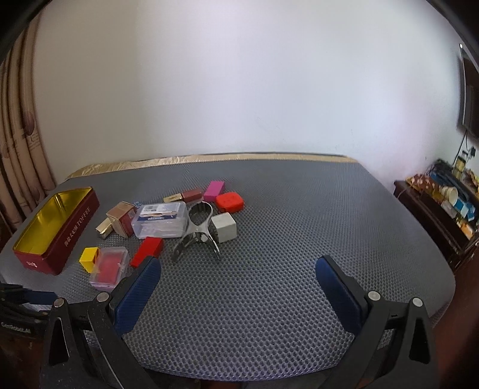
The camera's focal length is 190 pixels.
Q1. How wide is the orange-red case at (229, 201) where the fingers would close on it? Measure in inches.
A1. 2.1 in

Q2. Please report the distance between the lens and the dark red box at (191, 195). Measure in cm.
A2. 37.6 cm

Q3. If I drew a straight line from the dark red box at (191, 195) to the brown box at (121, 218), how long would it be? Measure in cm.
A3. 15.3 cm

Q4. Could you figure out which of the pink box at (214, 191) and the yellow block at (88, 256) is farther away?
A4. the pink box

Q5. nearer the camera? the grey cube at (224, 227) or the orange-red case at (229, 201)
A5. the grey cube

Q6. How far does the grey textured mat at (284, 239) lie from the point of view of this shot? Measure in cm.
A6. 31.2 cm

